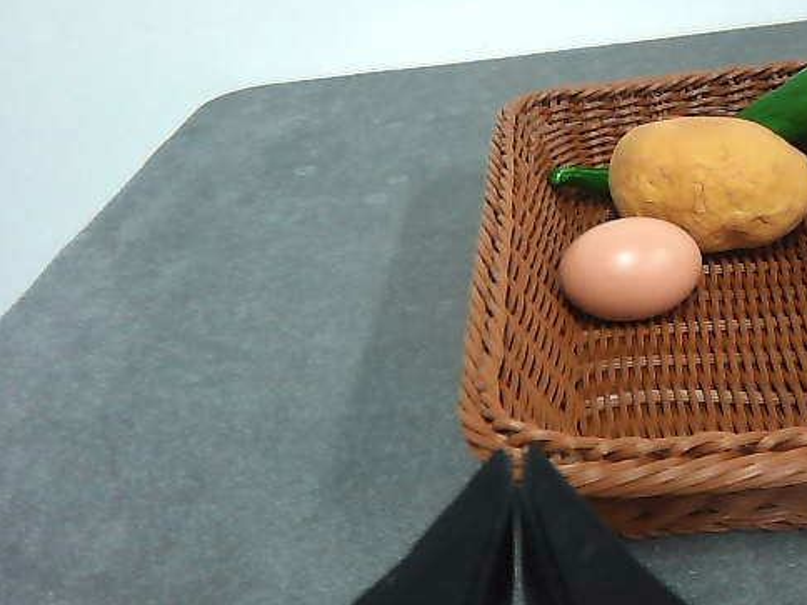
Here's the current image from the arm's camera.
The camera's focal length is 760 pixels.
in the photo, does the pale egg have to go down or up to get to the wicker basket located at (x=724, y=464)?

down

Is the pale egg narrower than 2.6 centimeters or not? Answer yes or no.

no

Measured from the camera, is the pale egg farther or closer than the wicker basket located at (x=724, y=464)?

farther

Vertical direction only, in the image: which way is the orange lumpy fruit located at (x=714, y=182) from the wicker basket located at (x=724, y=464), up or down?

up

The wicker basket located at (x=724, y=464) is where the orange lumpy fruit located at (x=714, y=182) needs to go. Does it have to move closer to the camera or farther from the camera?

closer

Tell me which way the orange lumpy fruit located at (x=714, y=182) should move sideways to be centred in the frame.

left

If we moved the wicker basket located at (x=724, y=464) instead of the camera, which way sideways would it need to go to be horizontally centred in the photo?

left

